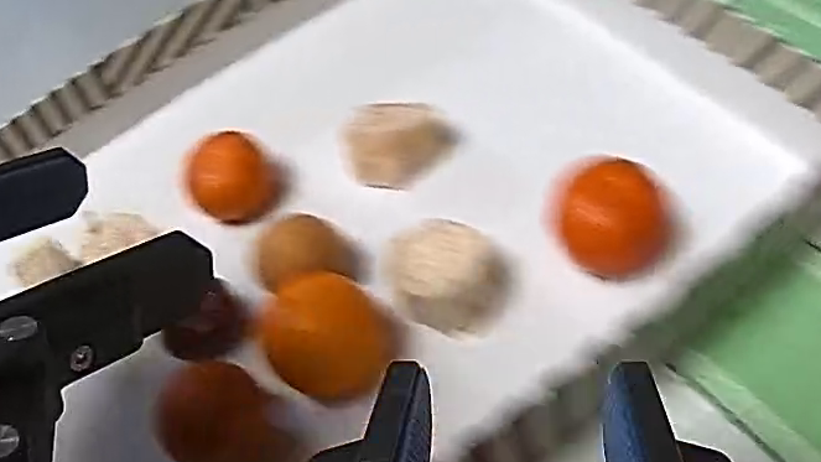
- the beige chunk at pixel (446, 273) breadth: 34 millimeters
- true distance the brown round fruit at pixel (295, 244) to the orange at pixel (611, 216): 89 millimeters
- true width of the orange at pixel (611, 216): 30 millimeters
